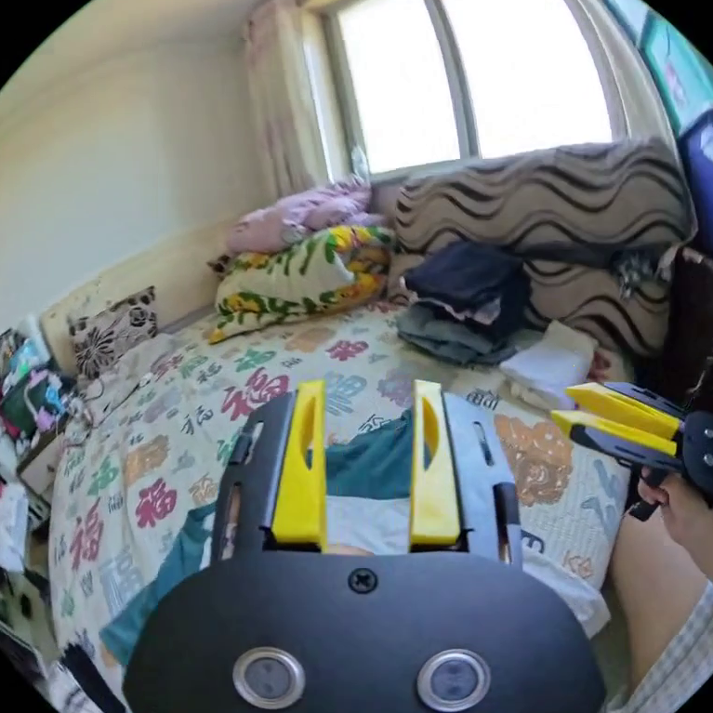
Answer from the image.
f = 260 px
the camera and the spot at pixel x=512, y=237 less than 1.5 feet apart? no
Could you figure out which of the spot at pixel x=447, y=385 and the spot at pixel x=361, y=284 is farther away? spot at pixel x=361, y=284
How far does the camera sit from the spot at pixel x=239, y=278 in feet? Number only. 5.2
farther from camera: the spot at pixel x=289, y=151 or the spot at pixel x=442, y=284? spot at pixel x=289, y=151
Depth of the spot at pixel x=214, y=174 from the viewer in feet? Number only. 6.5
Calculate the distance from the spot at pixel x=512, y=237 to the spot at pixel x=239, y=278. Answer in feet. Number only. 5.1
